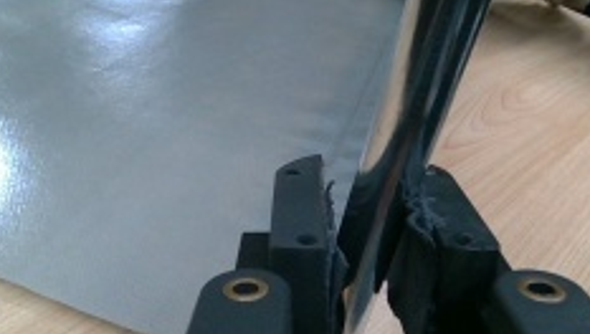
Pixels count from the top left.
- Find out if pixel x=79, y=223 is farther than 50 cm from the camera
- no
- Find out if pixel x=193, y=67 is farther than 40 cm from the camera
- no
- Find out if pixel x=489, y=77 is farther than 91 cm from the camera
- no
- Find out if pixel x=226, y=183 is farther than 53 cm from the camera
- no
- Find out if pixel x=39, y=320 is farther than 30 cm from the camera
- no
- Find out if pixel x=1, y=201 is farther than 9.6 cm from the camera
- yes
